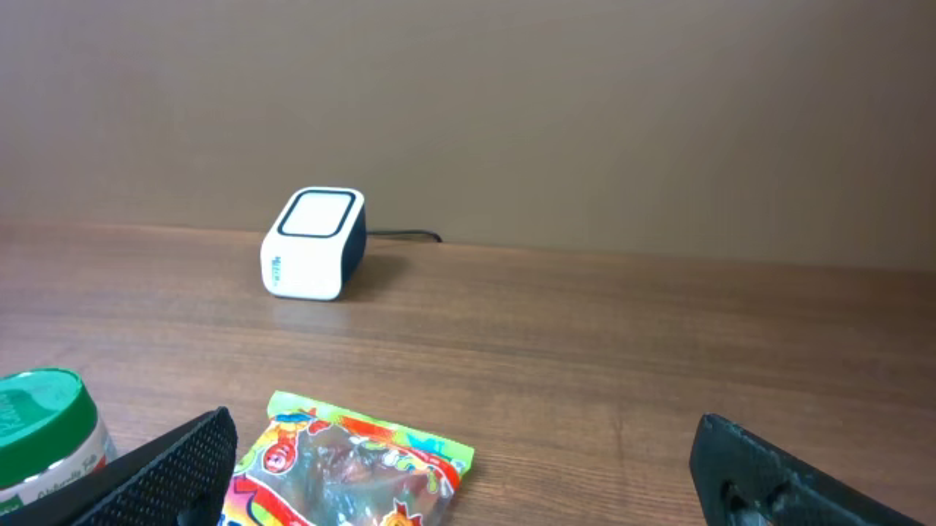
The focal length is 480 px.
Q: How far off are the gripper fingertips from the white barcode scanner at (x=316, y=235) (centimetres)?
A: Distance from the claw tips to the white barcode scanner at (x=316, y=235) is estimated at 43.1 centimetres.
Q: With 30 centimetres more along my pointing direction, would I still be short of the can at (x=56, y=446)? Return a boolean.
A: False
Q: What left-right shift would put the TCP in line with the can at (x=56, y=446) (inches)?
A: Measured sideways from the fingers, the position of the can at (x=56, y=446) is 8.1 inches left.
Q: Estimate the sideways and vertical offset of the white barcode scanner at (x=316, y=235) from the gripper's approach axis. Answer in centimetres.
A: To center the white barcode scanner at (x=316, y=235) on the tool axis, the gripper moves 15.6 centimetres left and 10.9 centimetres down.
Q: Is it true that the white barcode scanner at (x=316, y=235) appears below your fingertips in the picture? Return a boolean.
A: False.
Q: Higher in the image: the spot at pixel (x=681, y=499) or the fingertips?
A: The fingertips are higher in the image.
